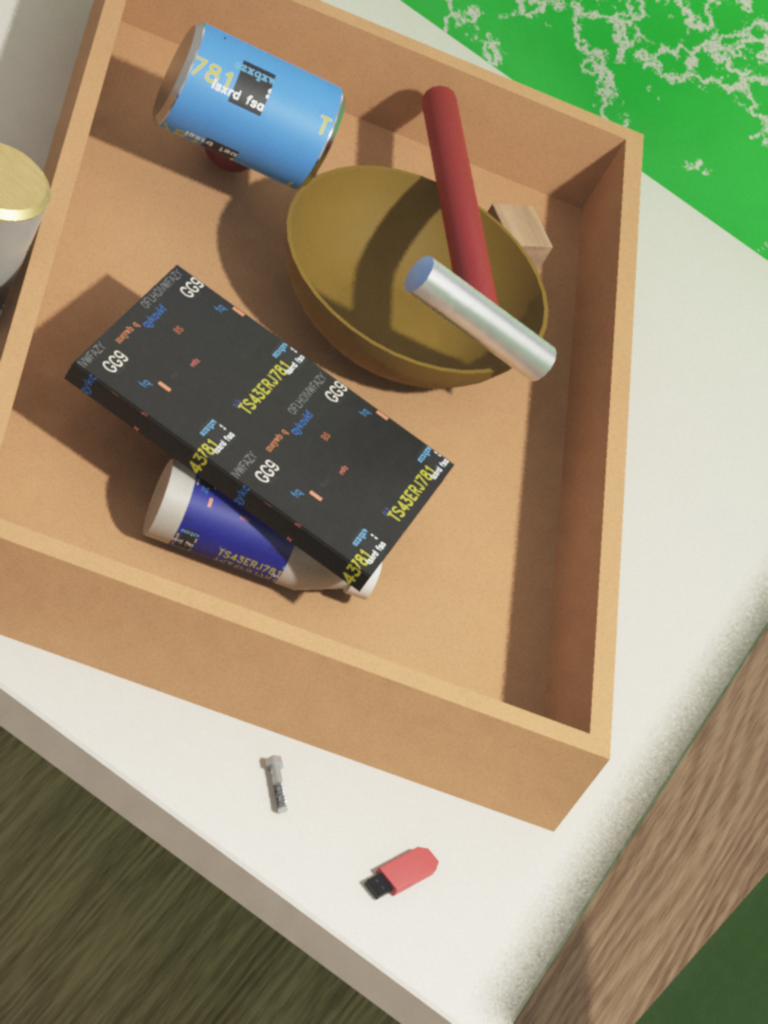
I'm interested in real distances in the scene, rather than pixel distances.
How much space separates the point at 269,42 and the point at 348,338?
30.6 cm

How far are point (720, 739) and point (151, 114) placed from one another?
1.406 metres

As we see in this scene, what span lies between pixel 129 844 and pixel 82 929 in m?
0.116

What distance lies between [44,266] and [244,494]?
7.48 inches

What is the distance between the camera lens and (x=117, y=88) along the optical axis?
201.0cm

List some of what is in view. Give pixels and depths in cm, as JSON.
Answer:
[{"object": "hammer", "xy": [468, 252], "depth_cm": 188.7}, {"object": "bowl", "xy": [369, 263], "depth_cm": 198.6}]

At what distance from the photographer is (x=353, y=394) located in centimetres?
182.4

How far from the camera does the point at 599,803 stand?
1.755 metres

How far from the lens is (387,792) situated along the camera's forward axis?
66.60 inches

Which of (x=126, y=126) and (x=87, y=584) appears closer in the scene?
(x=87, y=584)

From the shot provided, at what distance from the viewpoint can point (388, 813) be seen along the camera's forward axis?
1.681 m

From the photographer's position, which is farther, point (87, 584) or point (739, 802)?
point (739, 802)

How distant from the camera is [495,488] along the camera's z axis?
1.899 metres

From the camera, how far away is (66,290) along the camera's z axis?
6.088ft

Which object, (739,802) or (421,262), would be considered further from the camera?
(739,802)

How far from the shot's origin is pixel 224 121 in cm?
188.5

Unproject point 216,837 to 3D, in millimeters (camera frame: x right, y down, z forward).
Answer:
(-93, 182, 1618)

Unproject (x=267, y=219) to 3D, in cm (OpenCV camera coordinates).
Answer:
(-8.0, -20.0, 198.4)
